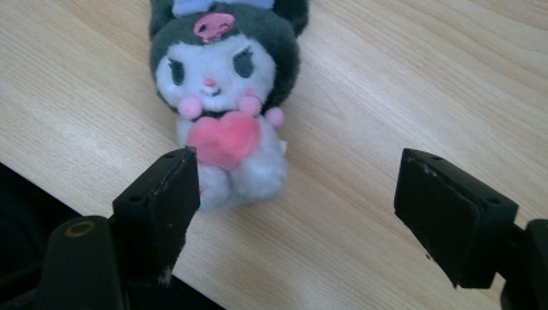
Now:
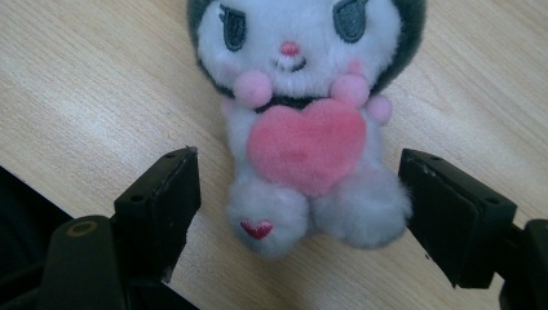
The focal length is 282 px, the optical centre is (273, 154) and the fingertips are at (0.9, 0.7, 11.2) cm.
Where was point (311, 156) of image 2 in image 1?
[222, 144]
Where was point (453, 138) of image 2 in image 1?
[347, 135]
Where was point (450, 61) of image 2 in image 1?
[343, 84]
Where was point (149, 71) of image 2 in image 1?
[127, 100]
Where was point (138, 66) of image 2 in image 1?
[119, 96]
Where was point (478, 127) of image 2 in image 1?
[363, 125]
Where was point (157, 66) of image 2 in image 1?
[132, 96]
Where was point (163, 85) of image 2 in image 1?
[137, 109]
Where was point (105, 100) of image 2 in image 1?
[95, 121]
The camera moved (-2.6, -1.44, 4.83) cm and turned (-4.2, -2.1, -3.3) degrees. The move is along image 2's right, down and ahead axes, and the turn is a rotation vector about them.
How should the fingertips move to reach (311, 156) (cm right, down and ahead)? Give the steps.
In image 1: (222, 144)
Lens distortion: small
Without the rotation = (222, 144) rotated by (4.2, 2.1, 3.3) degrees = (234, 121)
Disparity in x = 234 - 311 = -77 px
Pixels from centre = 234 - 273 = -39 px
Depth = (focal length * move right - pixels from centre * move ahead) / disparity = (282 * (-2.6) - (-39) * 4.83) / (-77) = (-733.2 - (-188.37)) / (-77) = -544.83 / (-77) = 7.1 cm
Right of the camera = (x - centre x) * depth / focal length = (311 - 273) * 7.1 / 282 = 1.0 cm
Down from the camera = (y - centre y) * depth / focal length = (156 - 154) * 7.1 / 282 = 0.1 cm
From the fingertips = (right, down, depth) - fingertips = (1.0, 0.1, 7.1) - (0.9, 0.7, 11.2) = (0.1, -0.6, -4.1) cm
Would the fingertips close on that exact spot? no
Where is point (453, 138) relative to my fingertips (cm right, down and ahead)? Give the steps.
In image 1: (347, 135)
Lens distortion: small
Without the rotation = (347, 135) rotated by (4.2, 2.1, 3.3) degrees = (360, 118)
Disparity in x = 360 - 453 = -93 px
Pixels from centre = 360 - 273 = 87 px
Depth = (focal length * move right - pixels from centre * move ahead) / disparity = (282 * (-2.6) - 87 * 4.83) / (-93) = (-733.2 - 420.21) / (-93) = -1153.41 / (-93) = 12.4 cm
Right of the camera = (x - centre x) * depth / focal length = (453 - 273) * 12.4 / 282 = 7.9 cm
Down from the camera = (y - centre y) * depth / focal length = (138 - 154) * 12.4 / 282 = -0.7 cm
From the fingertips = (right, down, depth) - fingertips = (7.9, -0.7, 12.4) - (0.9, 0.7, 11.2) = (7.0, -1.4, 1.2) cm
Would the fingertips close on that exact spot? no
